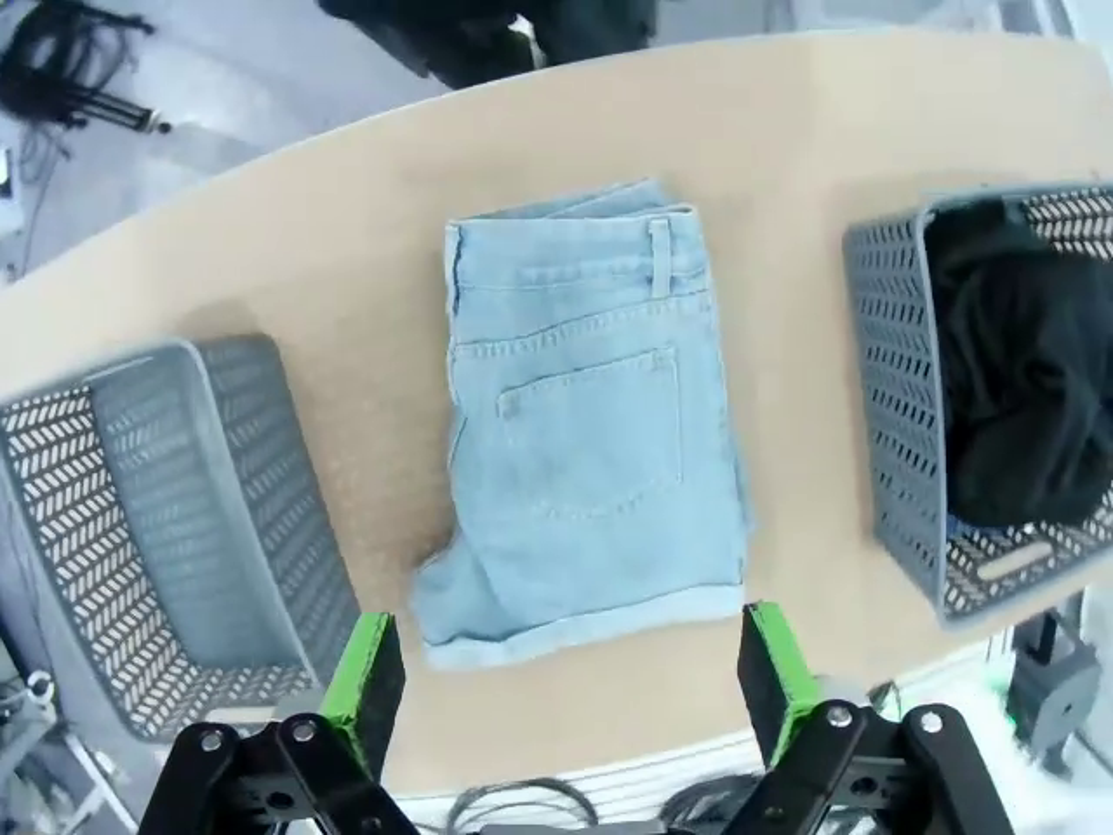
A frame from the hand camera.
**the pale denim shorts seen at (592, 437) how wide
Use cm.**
approximately 19.6 cm

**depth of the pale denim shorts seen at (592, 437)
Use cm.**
approximately 44.4 cm

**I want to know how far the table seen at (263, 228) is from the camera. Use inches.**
approximately 16.8 in

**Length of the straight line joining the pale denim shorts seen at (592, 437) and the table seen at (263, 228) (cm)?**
approximately 29.3 cm

